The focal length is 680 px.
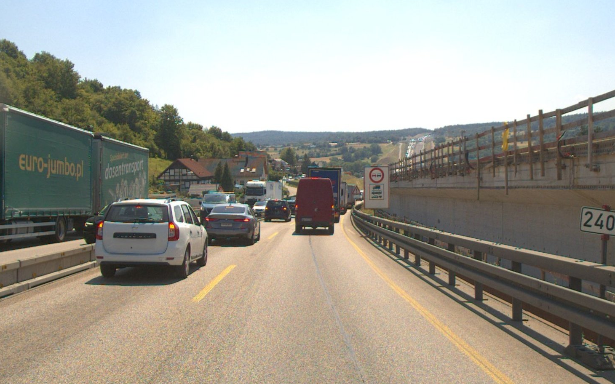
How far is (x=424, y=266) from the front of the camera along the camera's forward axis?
54.8 feet

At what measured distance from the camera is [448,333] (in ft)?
26.7

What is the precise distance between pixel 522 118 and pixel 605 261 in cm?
571

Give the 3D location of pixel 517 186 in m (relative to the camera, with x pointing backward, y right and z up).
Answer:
(-24.16, 7.47, 0.18)

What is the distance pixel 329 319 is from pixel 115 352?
3.02m

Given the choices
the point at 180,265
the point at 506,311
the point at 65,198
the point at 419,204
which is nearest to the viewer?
the point at 506,311

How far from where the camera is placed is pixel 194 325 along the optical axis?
27.8 ft

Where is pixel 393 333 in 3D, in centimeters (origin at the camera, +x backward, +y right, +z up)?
(-818, 104, -163)

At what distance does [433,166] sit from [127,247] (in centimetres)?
2916

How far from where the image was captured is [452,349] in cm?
725

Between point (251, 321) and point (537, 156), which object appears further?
point (537, 156)

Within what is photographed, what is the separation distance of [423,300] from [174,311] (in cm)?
393

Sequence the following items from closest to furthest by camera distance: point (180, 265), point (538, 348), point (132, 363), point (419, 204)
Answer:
point (132, 363)
point (538, 348)
point (180, 265)
point (419, 204)

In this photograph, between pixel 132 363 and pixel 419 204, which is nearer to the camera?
pixel 132 363

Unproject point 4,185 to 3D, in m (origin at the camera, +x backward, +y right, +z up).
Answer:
(-19.76, -8.74, 0.18)

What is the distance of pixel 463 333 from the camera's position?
8.19 m

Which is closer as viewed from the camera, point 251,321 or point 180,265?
point 251,321

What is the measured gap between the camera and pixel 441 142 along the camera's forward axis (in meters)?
36.4

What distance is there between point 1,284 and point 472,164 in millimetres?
23460

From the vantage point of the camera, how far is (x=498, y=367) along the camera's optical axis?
256 inches

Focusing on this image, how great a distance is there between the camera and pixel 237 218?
2335 cm

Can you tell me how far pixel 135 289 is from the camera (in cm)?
1174

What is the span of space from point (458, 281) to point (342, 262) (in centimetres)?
350
